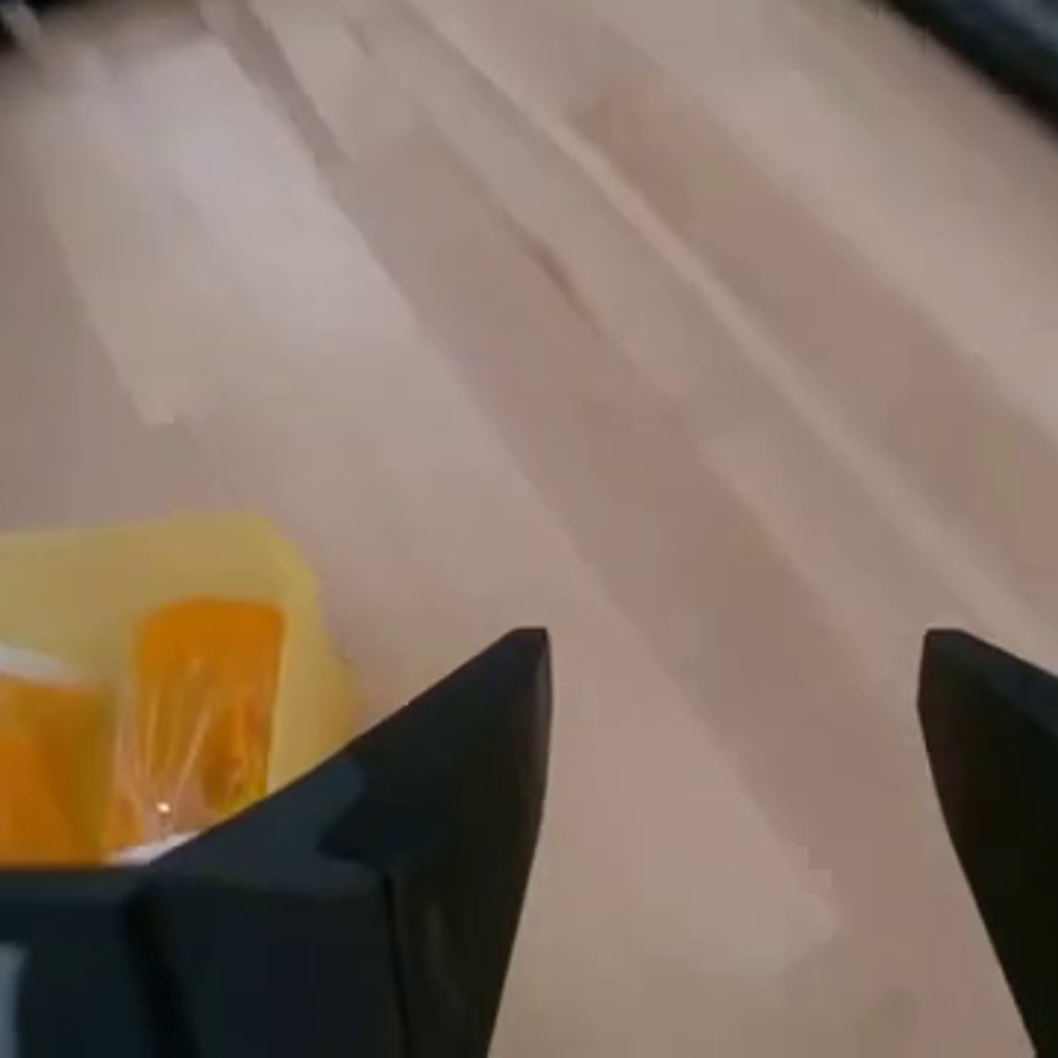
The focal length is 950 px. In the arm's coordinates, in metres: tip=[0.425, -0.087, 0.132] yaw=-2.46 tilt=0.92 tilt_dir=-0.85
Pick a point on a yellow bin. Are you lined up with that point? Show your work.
Yellow bin: pixel (51, 592)
Where the gripper would land if lowered straight down: (719, 912)
Offset right in the image ≈ -0.158 m
Offset up in the image ≈ 0.065 m
Image right, in the arm's axes = (cos(yaw), sin(yaw)) = (cos(-2.46), sin(-2.46)) = (-0.777, -0.630)
Image up, in the arm's axes = (-sin(yaw), cos(yaw)) = (0.630, -0.777)
Move = offset right · image right + offset up · image up = -0.158 · (-0.777, -0.630) + 0.065 · (0.630, -0.777) = (0.164, 0.049) m
Goal = tip + move = (0.425, -0.087) + (0.164, 0.049) = (0.589, -0.038) m
Distance to move = √(0.164² + 0.049²) = 0.171 m
Lined up (within 0.02 m)? 0.171 ≥ 0.02, so no
